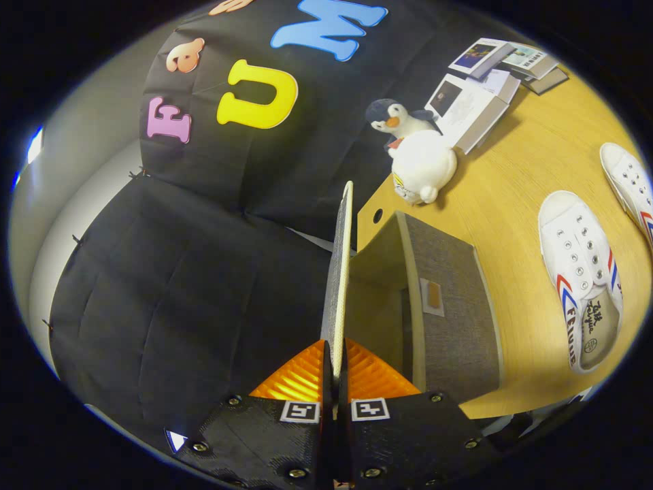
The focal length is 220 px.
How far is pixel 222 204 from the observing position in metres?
1.043

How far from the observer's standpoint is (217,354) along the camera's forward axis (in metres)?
0.632

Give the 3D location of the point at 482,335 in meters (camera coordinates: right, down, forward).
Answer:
(0.180, 0.119, 0.191)

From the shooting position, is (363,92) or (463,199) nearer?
(463,199)

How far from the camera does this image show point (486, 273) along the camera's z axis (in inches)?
10.68

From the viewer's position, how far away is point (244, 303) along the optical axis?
81.8cm

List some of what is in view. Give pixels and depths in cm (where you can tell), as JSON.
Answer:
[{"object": "thin grey fabric-covered lid", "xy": [338, 272]}, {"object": "grey fabric storage box", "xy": [454, 306], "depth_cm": 19.8}, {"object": "white plush penguin", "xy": [416, 153], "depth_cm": 39.6}, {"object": "light wooden table", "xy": [532, 156]}]

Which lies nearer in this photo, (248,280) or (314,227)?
(248,280)

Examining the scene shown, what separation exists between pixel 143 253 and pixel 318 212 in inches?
33.04

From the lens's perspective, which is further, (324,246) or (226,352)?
(324,246)

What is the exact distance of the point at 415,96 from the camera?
0.536 m

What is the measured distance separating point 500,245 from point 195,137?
114.2 cm

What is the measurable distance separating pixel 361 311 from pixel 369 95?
74.0 cm

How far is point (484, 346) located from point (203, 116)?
1.146m

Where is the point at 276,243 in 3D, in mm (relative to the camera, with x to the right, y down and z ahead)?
(-243, -7, 1065)

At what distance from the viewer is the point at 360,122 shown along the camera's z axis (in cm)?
67.1

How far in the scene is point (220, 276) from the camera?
2.734ft

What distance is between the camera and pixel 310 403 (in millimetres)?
65
